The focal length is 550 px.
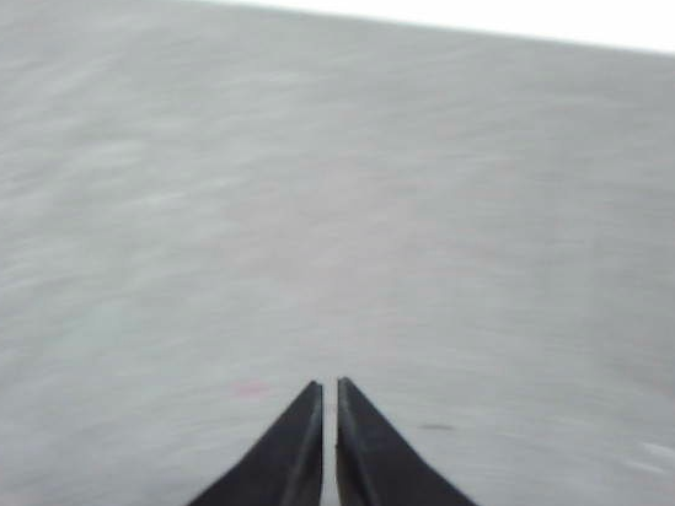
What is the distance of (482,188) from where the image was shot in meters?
0.41

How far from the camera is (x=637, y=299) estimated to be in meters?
0.33

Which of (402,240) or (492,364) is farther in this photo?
(402,240)

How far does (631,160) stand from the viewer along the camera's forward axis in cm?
45.7

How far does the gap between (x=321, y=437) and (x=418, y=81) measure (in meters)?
0.49

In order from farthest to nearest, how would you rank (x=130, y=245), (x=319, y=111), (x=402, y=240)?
(x=319, y=111)
(x=402, y=240)
(x=130, y=245)

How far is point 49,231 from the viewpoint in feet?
1.11

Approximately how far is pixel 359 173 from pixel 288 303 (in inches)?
5.68

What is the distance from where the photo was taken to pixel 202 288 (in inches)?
12.23

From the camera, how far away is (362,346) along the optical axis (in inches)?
11.32

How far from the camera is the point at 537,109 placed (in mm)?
516

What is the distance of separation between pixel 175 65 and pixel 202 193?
0.22 meters

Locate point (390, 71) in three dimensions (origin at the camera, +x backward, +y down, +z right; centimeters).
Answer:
(-56.0, -18.0, 5.2)

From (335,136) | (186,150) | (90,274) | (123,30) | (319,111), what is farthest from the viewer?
(123,30)

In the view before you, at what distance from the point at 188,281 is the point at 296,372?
8.8 cm

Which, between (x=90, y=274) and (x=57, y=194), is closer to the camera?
(x=90, y=274)

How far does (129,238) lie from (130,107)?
174 millimetres

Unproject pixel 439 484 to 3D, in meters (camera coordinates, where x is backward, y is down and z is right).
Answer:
(-0.080, 0.033, 0.015)

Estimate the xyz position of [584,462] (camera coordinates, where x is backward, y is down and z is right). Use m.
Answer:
(-0.248, 0.093, 0.110)

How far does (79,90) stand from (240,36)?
0.632 ft

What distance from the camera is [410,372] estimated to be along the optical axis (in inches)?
10.92

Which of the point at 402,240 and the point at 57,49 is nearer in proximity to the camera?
the point at 402,240

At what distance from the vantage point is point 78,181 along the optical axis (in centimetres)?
37.9
